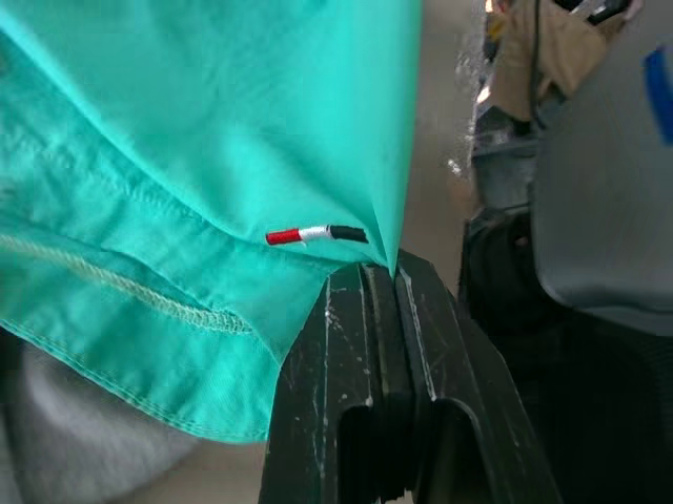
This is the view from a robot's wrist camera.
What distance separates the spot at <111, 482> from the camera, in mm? About 101 millimetres from the camera.
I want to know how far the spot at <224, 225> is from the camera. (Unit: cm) Somewhere near 10.7 centimetres.
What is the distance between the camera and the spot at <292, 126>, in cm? The depth is 12.0 centimetres.
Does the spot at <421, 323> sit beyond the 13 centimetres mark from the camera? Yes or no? No.
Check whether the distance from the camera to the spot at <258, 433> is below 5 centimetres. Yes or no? No.
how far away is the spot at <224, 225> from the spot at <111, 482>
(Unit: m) Best guess: 0.069 metres.
